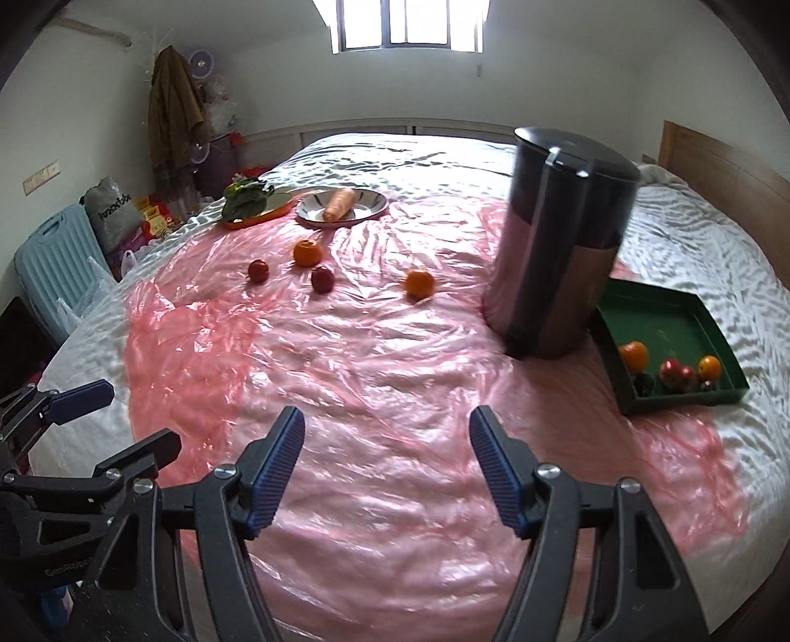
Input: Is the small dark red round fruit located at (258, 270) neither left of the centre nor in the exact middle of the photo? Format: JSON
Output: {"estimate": "no"}
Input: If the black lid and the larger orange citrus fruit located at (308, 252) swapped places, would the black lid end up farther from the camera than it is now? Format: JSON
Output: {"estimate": "yes"}
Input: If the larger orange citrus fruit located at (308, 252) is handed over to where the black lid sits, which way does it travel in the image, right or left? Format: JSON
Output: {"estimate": "right"}
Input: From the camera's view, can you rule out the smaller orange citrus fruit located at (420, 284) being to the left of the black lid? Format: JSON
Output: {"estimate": "no"}
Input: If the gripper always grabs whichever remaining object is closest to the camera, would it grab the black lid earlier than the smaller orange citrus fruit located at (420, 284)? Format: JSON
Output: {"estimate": "yes"}
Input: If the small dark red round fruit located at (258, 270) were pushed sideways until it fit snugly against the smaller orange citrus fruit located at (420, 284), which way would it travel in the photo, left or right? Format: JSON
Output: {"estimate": "right"}
